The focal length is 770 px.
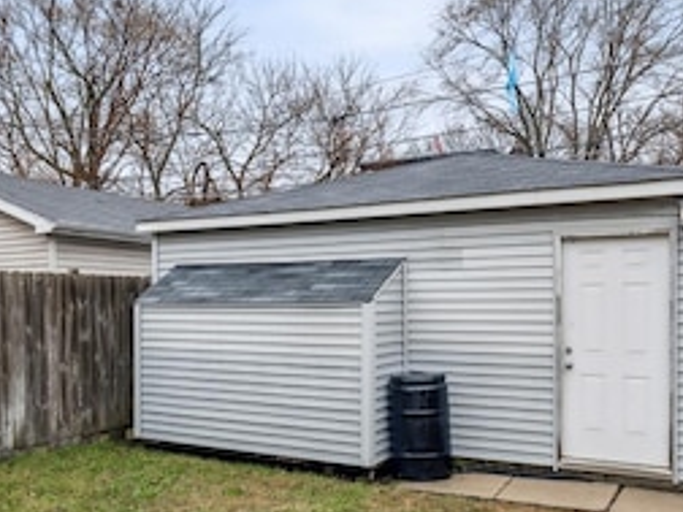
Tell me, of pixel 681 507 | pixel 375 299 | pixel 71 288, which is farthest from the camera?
pixel 71 288

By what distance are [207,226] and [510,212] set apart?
11.4 ft

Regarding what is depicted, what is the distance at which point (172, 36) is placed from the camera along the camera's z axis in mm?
24565

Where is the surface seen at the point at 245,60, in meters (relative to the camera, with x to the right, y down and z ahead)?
(-3.19, -6.23, 25.68)

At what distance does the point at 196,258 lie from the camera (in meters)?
9.00

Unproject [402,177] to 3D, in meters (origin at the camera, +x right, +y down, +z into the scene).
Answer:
(0.68, -0.87, 8.97)

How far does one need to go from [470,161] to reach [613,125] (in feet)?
51.2

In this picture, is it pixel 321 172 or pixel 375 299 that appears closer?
pixel 375 299

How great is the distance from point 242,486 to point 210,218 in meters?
3.34

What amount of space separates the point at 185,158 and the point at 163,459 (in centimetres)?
1831

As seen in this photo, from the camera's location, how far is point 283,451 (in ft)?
23.9

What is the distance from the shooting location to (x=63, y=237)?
11.9 metres

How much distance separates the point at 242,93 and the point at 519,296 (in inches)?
791

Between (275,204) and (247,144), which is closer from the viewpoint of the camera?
(275,204)

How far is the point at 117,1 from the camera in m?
24.0

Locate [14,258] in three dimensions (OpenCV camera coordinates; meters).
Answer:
(-5.25, 0.07, 12.18)

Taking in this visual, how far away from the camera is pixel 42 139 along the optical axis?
78.3 feet

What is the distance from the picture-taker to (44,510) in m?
5.69

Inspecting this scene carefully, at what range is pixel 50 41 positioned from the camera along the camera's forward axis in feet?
78.5

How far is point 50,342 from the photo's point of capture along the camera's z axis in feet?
26.8

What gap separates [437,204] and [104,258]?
743 centimetres

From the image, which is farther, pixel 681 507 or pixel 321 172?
pixel 321 172

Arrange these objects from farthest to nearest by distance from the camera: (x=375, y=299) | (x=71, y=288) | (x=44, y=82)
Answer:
1. (x=44, y=82)
2. (x=71, y=288)
3. (x=375, y=299)
